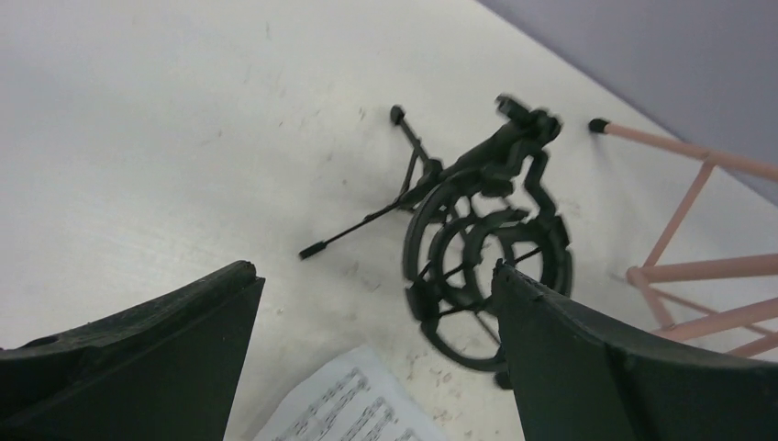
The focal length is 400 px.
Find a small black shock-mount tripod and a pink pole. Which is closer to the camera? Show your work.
Small black shock-mount tripod: pixel (482, 174), depth ≈ 20.0 cm
Pink pole: pixel (705, 169), depth ≈ 40.9 cm
Depths: 20.0 < 40.9
Answer: small black shock-mount tripod
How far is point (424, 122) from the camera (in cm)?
42.6
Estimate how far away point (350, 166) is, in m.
0.380
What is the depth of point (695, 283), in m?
0.561
